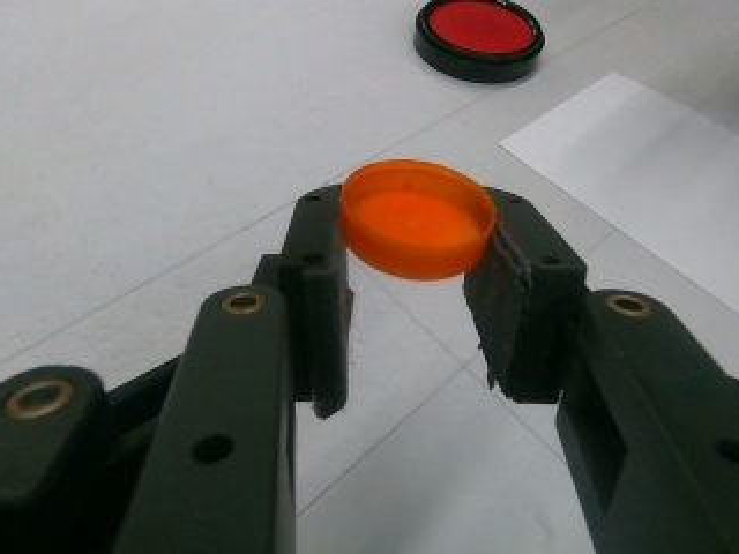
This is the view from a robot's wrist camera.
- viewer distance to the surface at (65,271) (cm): 17
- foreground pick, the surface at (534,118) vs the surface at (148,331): surface at (148,331)
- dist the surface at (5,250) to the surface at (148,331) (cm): 6
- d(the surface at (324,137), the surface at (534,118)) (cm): 10
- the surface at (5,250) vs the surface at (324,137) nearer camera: surface at (5,250)
